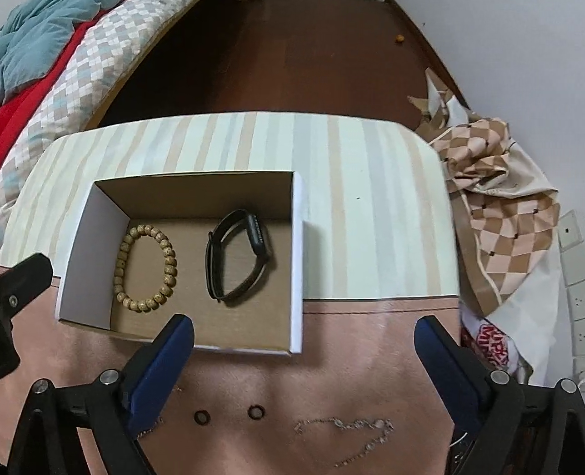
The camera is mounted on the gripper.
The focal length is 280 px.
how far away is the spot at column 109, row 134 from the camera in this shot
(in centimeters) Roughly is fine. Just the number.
31

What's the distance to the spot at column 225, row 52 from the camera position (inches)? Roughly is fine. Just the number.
44

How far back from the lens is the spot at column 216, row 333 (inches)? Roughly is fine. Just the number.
8

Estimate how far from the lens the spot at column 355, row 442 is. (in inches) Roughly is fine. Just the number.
7

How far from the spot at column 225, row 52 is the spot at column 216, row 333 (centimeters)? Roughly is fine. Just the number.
137

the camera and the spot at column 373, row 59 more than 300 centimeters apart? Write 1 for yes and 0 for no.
0

